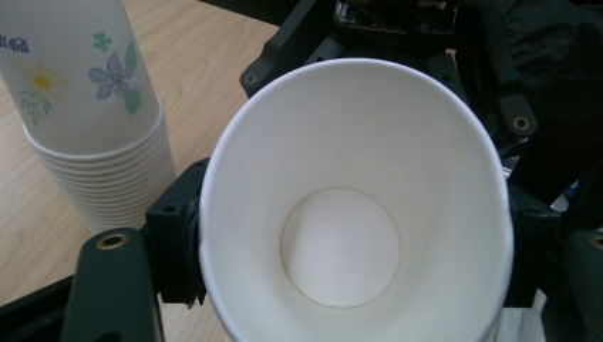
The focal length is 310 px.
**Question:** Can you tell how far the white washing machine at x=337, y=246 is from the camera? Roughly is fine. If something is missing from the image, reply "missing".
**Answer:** missing

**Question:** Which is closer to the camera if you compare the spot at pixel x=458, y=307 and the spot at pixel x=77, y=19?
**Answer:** The spot at pixel x=458, y=307

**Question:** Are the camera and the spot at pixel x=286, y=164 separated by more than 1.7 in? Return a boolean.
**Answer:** True

